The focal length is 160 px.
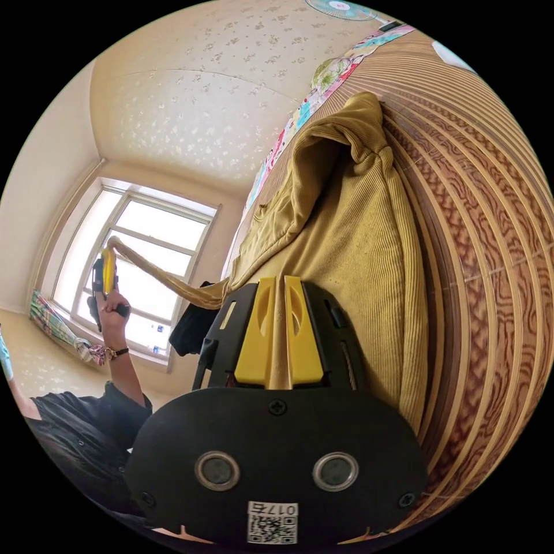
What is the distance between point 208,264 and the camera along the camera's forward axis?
1.513 meters

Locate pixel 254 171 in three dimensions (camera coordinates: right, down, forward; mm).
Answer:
(-215, -1091, 1371)

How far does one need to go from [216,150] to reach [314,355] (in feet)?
5.829

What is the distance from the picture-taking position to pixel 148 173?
4.409ft

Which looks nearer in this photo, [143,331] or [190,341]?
[190,341]

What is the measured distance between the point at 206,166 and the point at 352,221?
1.885 metres

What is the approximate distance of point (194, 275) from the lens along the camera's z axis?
1.459 m

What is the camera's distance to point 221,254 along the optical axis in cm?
156.5

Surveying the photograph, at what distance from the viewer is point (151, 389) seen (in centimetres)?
108.1

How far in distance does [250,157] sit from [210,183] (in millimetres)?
631

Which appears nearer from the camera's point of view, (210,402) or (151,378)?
(210,402)

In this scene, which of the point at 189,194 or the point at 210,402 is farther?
the point at 189,194

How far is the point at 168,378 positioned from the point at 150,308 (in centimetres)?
70.4

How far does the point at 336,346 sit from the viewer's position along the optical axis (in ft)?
0.228

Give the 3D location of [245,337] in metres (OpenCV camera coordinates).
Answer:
(-0.015, 0.026, 0.075)

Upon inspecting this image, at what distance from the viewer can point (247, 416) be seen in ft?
0.135

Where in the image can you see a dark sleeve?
(128, 407)

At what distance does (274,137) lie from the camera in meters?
0.995

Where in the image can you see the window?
[153, 245]
